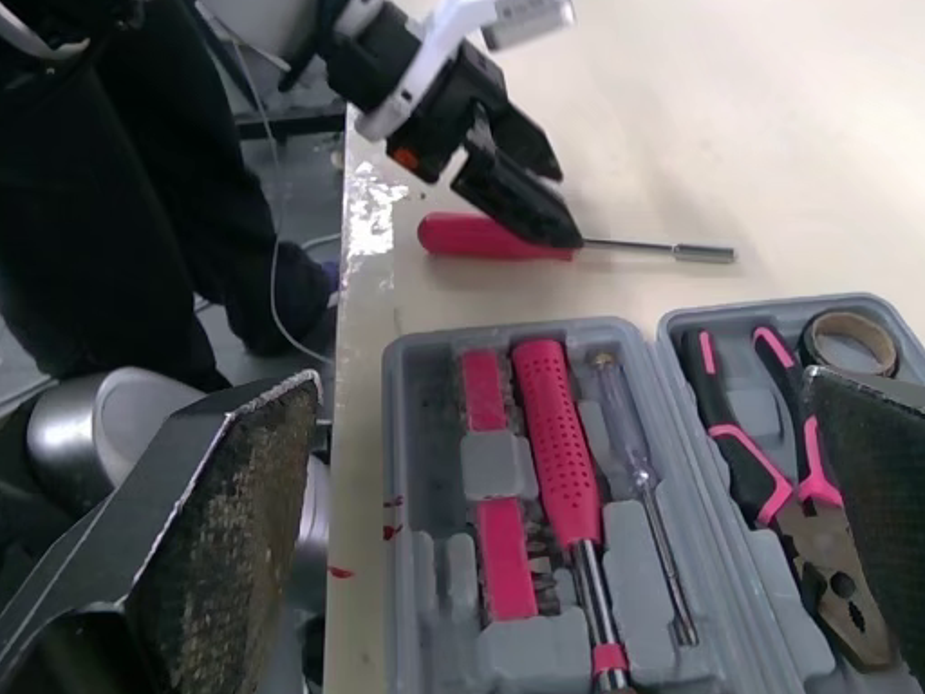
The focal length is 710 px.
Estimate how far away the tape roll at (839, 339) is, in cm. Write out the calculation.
True span ≈ 4.2 cm
Endpoints: (802, 334), (896, 349)
Span in the image = √((896 − 802)² + (349 − 334)²) = 95 px
Distance from the camera = focal length × true span ÷ span in the image = 710 × 4.2 ÷ 95 = 31.4 cm
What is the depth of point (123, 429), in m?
0.37
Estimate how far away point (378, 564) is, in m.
0.26
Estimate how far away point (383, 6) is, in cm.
31.1
